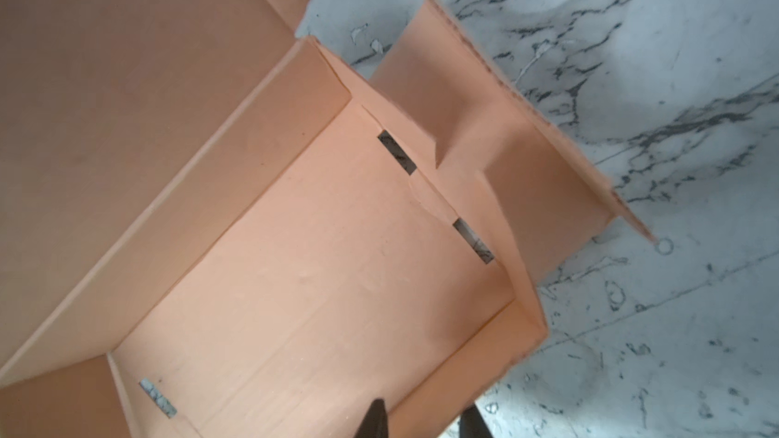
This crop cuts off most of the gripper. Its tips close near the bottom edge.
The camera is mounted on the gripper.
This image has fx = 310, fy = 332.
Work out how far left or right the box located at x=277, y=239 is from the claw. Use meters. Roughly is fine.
0.07 m left
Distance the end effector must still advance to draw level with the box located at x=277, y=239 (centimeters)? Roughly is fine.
6 cm
